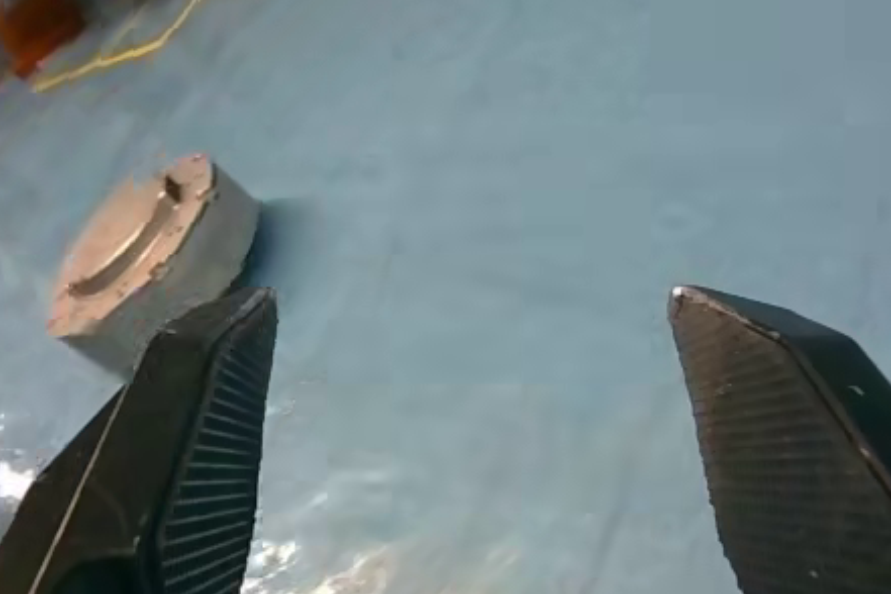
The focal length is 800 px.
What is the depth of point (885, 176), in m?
0.188
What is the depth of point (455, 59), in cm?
35.3
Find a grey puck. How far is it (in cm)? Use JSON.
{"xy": [152, 263], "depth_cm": 31.1}
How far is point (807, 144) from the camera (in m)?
0.209
